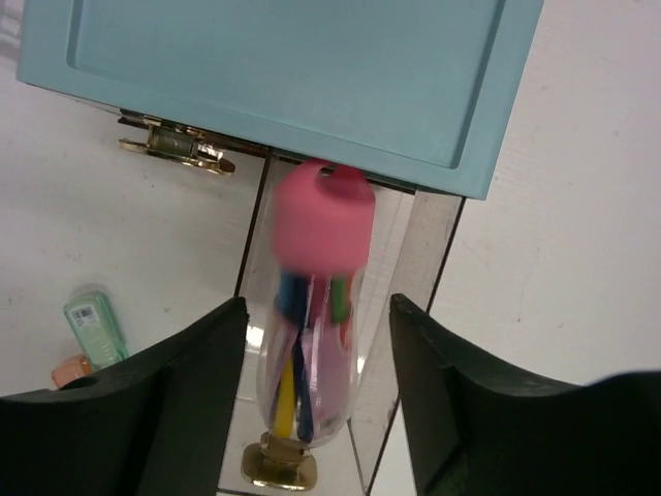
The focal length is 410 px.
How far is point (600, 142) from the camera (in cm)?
30.7
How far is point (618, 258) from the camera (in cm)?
32.7
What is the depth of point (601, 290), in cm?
33.1
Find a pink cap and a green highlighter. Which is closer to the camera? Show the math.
Pink cap: at (324, 212), depth ≈ 15.7 cm
Green highlighter: at (90, 315), depth ≈ 27.5 cm
Comparison: 15.7 < 27.5
Answer: pink cap
